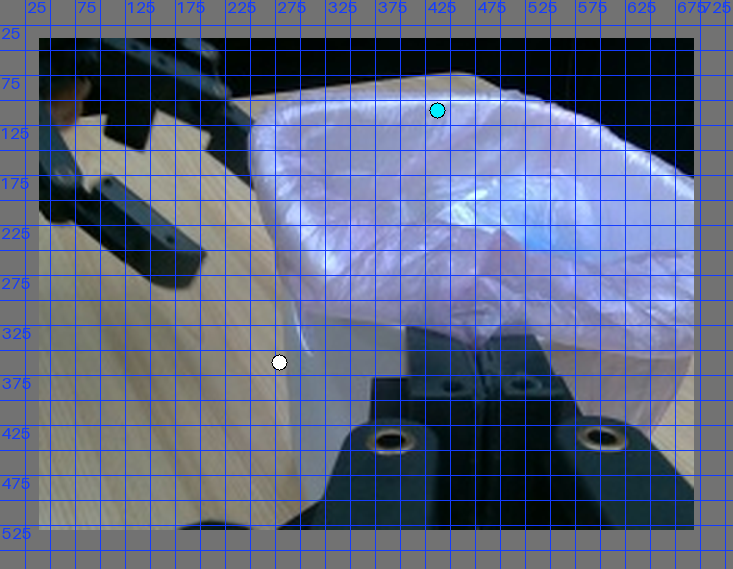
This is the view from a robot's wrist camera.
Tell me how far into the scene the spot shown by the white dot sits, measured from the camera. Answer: Around 12.7 inches.
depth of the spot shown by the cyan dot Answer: Approximately 8.2 inches.
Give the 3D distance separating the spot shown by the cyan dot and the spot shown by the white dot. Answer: That's roughly 6.7 inches.
